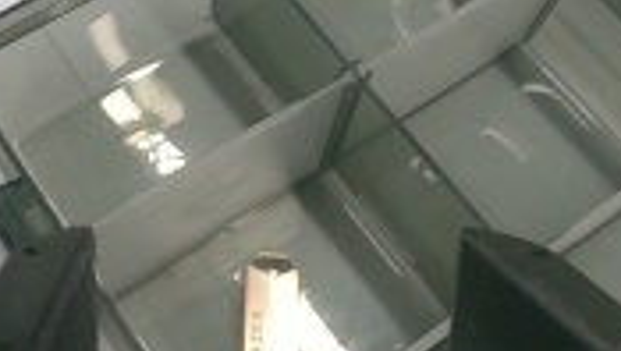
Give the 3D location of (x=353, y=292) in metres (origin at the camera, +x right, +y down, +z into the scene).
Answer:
(0.009, 0.027, 0.176)

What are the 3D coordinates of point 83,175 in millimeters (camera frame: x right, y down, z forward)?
(-54, 0, 179)

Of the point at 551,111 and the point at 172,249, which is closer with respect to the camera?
the point at 172,249

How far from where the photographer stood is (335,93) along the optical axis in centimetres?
15.2

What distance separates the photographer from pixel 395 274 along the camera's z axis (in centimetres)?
17.9

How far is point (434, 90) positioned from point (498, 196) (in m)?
0.03

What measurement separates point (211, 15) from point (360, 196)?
0.196ft

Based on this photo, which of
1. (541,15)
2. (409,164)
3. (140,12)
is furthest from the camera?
(541,15)

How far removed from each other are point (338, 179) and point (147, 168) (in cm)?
4.6

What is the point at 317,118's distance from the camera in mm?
157

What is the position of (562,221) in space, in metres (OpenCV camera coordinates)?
(0.059, 0.011, 0.191)

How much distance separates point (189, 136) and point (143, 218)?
0.166 ft

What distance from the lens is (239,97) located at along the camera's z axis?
0.633 feet

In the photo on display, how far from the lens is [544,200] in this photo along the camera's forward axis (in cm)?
19.3

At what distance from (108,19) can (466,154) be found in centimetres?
9.1

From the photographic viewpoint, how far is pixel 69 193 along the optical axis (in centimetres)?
17.7

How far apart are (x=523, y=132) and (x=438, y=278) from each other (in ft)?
0.16

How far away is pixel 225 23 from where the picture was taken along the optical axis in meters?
0.19

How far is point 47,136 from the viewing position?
0.18 meters

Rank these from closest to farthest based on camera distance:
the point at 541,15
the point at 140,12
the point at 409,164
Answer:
the point at 409,164, the point at 140,12, the point at 541,15

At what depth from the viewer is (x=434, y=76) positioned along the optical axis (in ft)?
0.61

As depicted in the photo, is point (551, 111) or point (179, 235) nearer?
point (179, 235)

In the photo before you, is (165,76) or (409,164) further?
(165,76)
